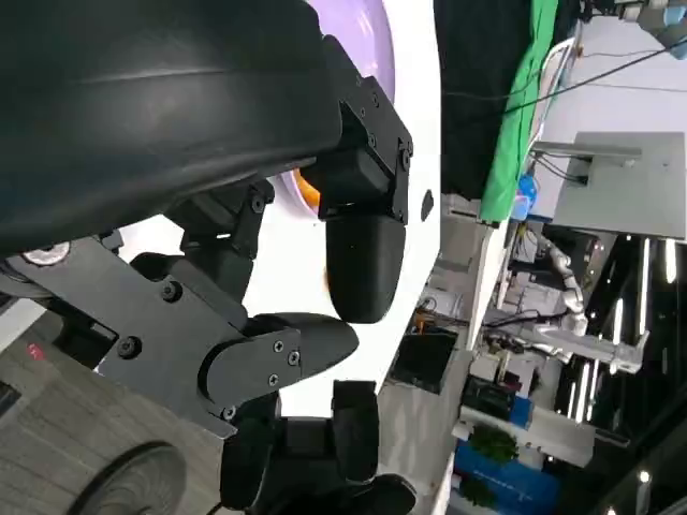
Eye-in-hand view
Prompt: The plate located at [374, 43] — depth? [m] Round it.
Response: 0.4 m

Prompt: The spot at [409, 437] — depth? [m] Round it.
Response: 3.4 m

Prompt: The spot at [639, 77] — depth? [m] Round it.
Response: 1.8 m

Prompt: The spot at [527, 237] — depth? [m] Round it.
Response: 2.7 m

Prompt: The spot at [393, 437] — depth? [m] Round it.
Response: 3.0 m

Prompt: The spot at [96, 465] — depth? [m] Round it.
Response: 1.1 m

